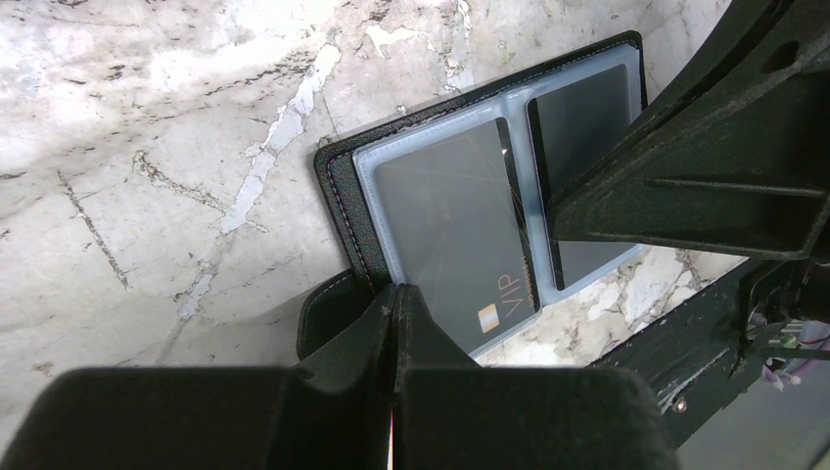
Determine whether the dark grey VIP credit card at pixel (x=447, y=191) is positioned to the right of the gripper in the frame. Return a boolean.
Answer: true
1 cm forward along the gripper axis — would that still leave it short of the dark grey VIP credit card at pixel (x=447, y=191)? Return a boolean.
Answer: true
